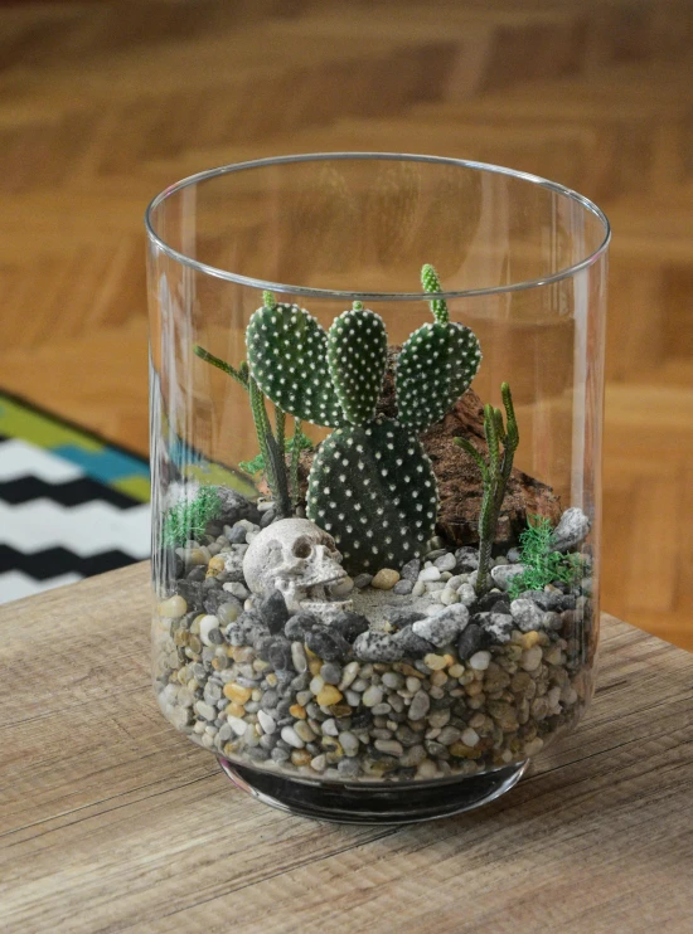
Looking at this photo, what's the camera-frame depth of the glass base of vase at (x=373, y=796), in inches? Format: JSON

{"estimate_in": 31.5}

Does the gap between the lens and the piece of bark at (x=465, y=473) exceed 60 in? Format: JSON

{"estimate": false}

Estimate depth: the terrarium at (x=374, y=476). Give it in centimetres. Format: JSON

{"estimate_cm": 78.1}

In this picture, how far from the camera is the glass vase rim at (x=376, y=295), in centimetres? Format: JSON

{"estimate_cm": 71.1}

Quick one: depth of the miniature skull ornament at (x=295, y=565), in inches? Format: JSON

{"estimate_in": 30.4}

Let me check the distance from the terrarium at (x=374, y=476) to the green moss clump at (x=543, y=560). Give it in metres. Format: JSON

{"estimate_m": 0.077}

